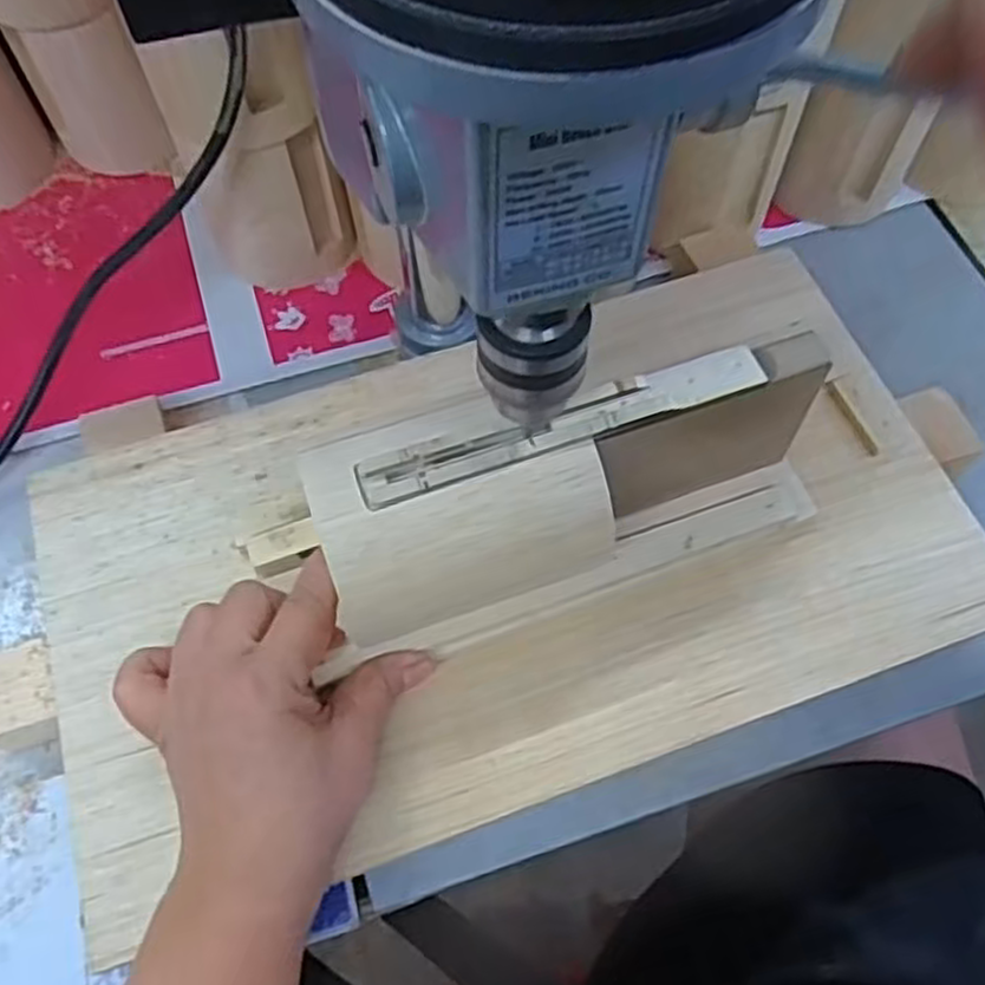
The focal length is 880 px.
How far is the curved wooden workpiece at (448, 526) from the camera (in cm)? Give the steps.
Edge pixels: (324, 556), (603, 469)
True size ≈ 10.1 cm
Size in pixels = √((603 − 324)² + (556 − 469)²) = 292 px
Distance = focal length × true size ÷ size in pixels = 880 × 10.1 ÷ 292 = 30.4 cm
